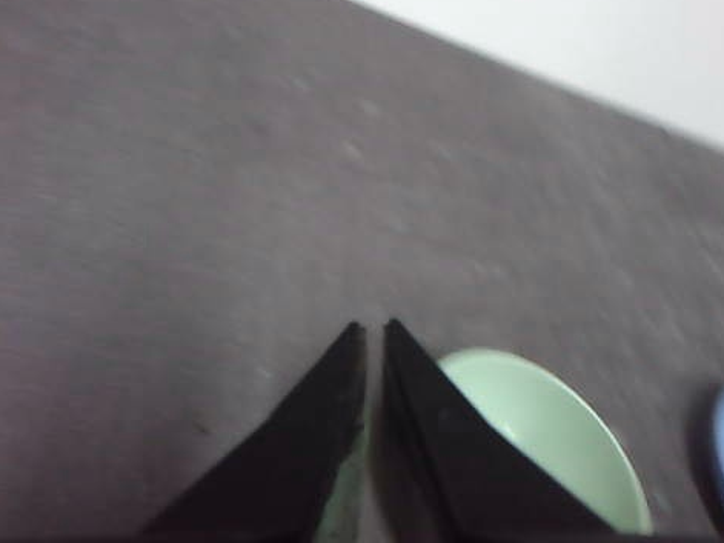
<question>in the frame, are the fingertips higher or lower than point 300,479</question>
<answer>higher</answer>
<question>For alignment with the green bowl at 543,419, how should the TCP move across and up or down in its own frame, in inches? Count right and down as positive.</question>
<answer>[+3.7, +7.9]</answer>
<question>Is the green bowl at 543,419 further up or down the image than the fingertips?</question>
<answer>down</answer>
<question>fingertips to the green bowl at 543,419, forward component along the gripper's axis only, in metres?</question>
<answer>0.221</answer>
